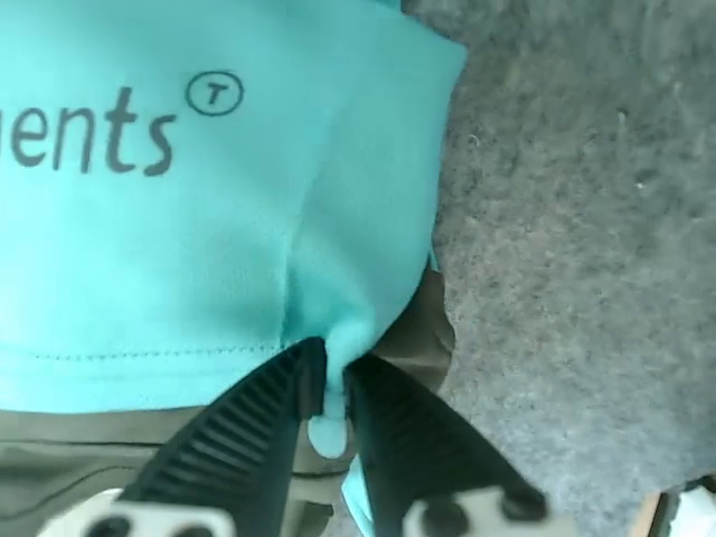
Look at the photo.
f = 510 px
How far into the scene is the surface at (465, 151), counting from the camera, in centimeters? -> about 16.1 cm
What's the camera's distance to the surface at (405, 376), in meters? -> about 0.117 m
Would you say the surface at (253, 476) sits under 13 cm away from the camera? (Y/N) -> Y
